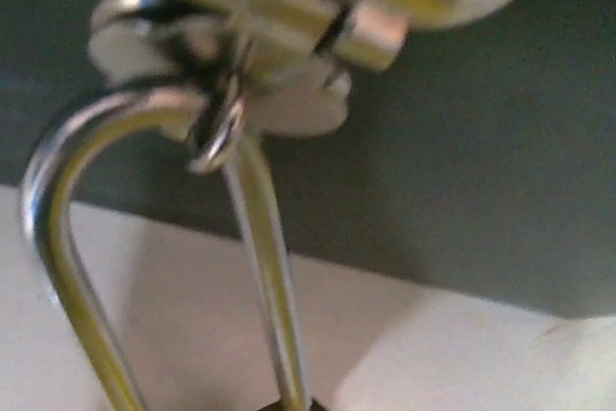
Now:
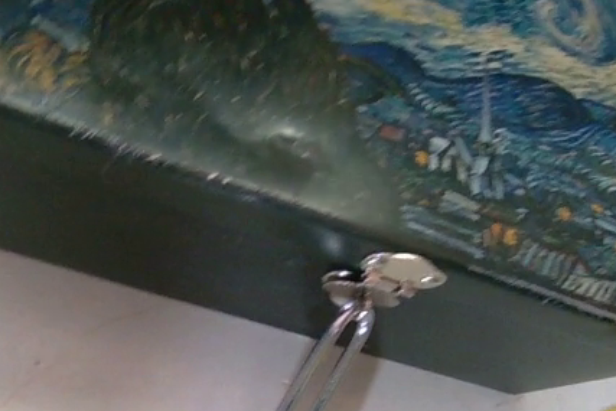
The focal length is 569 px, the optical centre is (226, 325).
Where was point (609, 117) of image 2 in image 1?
out of view
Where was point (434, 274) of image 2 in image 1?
out of view
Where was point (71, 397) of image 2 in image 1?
out of view
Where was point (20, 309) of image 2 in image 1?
out of view
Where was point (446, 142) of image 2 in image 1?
out of view
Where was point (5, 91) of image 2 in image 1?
out of view
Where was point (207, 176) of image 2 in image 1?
out of view
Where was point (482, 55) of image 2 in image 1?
out of view
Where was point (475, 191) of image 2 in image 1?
out of view
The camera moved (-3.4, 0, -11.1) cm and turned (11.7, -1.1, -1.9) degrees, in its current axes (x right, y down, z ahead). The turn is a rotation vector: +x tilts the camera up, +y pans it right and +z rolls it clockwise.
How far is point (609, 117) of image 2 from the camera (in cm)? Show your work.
In image 1: out of view, so can't triangulate
Depth by eye ≈ 17.7 cm
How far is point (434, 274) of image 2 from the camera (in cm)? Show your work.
In image 1: out of view, so can't triangulate
Depth by eye ≈ 14.5 cm
